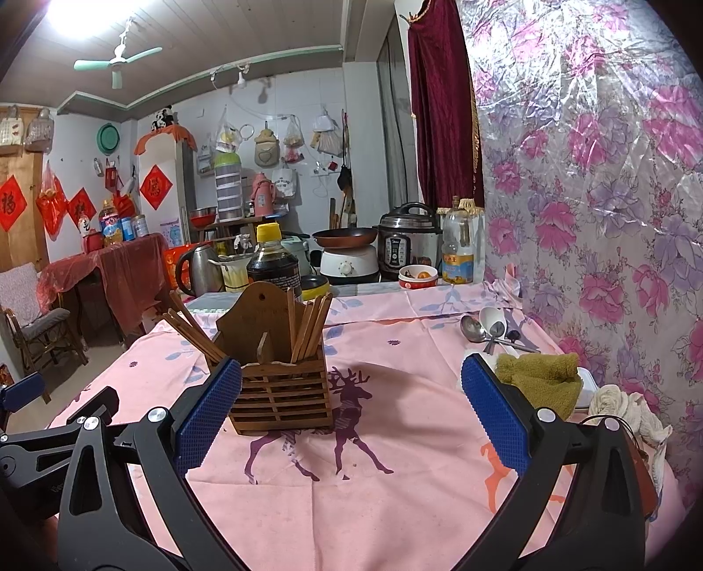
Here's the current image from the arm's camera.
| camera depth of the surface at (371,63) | 191cm. |
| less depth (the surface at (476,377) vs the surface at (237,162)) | The surface at (476,377). |
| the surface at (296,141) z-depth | 228cm. |
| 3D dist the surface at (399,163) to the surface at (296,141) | 99cm. |
